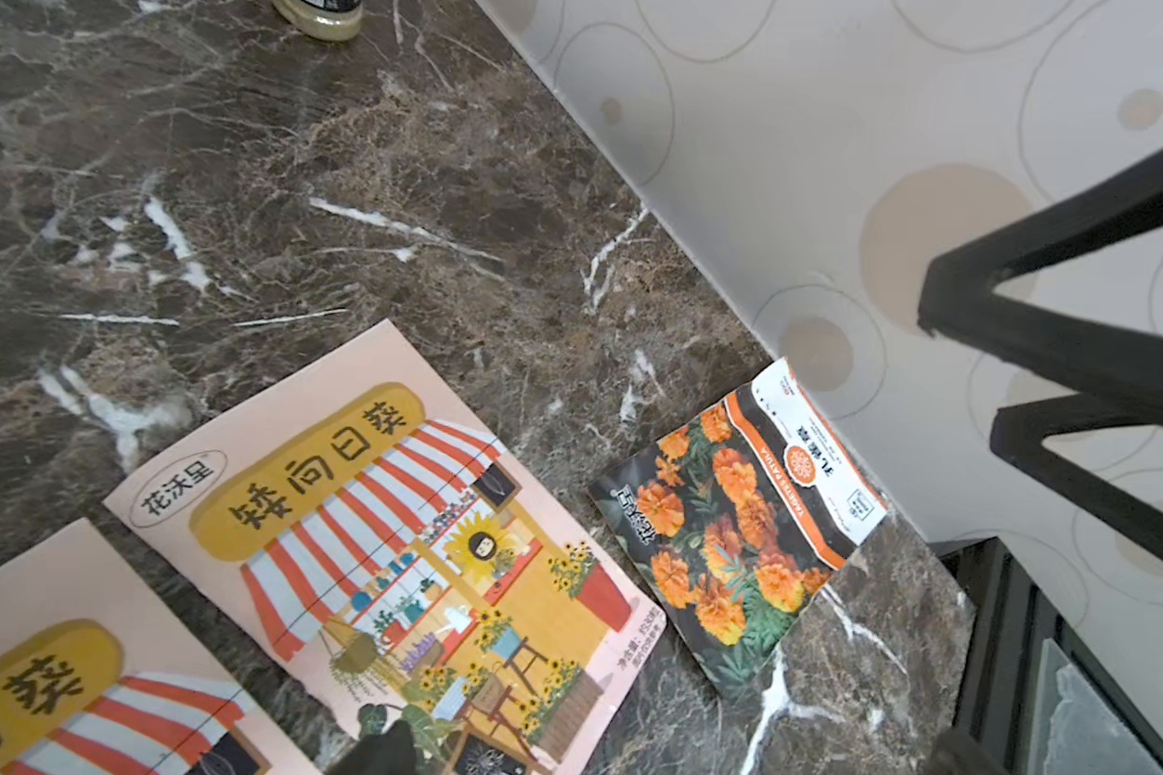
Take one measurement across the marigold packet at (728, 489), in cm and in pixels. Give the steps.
Actual size ≈ 10.7 cm
Edges: (685, 425), (805, 604)
Size in pixels = √((805 - 685)² + (604 - 425)²) = 216 px
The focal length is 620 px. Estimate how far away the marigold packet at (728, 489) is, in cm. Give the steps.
Depth = focal length × actual size / size in pixels = 620 × 10.7 / 216 = 30.7 cm
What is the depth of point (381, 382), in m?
0.251
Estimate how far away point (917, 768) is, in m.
0.328
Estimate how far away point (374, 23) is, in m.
0.332
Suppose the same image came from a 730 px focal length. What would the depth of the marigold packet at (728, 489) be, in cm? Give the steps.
Depth = focal length × actual size / size in pixels = 730 × 10.7 / 216 = 36.2 cm
